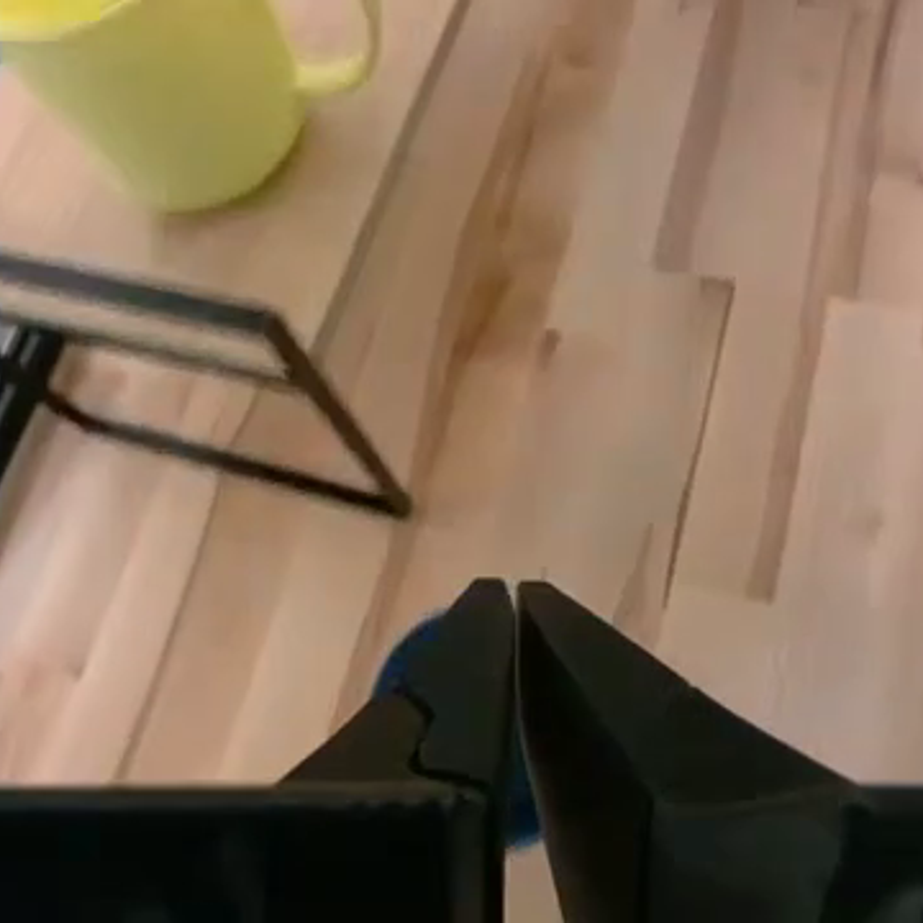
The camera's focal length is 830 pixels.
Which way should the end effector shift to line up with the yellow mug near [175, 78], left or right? Left, I think.
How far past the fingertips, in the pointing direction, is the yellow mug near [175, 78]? About 171 millimeters along the axis.
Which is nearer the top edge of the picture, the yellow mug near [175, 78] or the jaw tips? The yellow mug near [175, 78] is closer to the top edge than the jaw tips.
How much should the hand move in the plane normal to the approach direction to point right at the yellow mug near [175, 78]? Shift 87 millimeters to the left and 81 millimeters up.
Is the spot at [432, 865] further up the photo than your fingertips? No.
